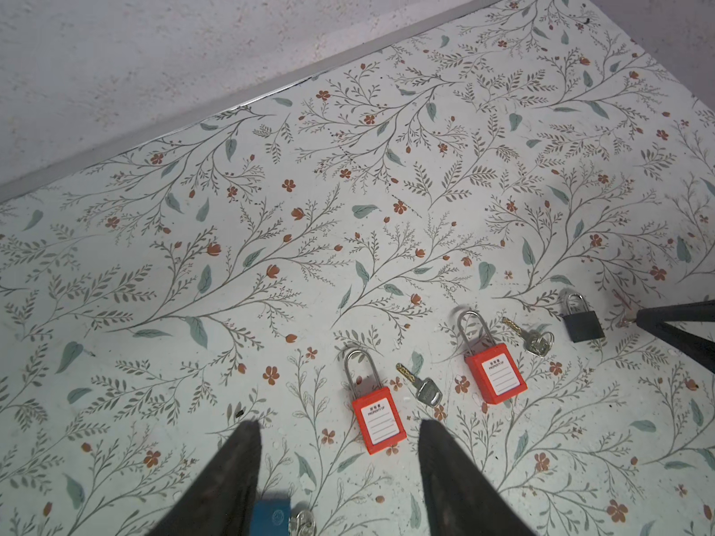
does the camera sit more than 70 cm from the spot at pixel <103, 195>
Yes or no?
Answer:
no
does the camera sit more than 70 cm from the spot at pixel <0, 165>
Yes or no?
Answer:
no
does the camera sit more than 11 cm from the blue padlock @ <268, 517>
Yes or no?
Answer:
yes
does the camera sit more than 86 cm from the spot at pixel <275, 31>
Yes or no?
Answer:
no
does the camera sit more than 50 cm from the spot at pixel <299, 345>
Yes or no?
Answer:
no
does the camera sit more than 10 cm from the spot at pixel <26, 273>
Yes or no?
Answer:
yes
